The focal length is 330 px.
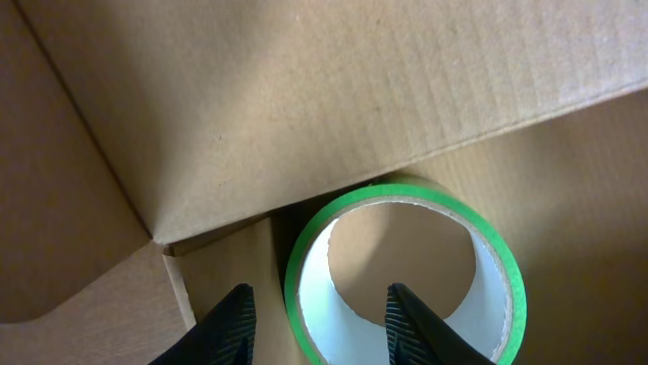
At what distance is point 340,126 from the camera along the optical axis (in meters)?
0.073

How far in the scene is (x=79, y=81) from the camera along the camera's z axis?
0.246ft

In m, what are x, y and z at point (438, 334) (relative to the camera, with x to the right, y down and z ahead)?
(0.022, 0.030, 0.064)

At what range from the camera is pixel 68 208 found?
6.9cm

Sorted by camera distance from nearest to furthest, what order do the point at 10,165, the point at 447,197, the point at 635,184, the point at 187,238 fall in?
the point at 10,165 < the point at 187,238 < the point at 447,197 < the point at 635,184

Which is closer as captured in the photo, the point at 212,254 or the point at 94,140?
the point at 94,140

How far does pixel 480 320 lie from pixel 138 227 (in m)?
0.136

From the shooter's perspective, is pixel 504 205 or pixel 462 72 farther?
pixel 504 205

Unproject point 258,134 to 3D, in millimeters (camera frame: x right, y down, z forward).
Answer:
(-15, -11, 76)

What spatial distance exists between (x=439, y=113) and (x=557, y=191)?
4.73 inches

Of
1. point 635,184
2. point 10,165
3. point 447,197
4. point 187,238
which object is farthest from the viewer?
point 635,184

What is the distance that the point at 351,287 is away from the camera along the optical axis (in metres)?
0.180

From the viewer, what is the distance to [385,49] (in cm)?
6.7

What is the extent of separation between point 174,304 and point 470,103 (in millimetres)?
213

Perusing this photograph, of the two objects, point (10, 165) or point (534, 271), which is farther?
point (534, 271)

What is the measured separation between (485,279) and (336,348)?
7.4 centimetres

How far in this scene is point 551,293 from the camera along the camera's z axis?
15.6 centimetres

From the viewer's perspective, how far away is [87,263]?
0.070 m

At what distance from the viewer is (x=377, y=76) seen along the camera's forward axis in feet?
0.225

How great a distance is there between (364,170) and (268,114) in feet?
0.082

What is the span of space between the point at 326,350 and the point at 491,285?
0.248 feet

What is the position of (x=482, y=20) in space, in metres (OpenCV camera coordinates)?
(0.030, -0.031, 0.063)

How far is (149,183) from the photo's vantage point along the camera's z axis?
0.082 m
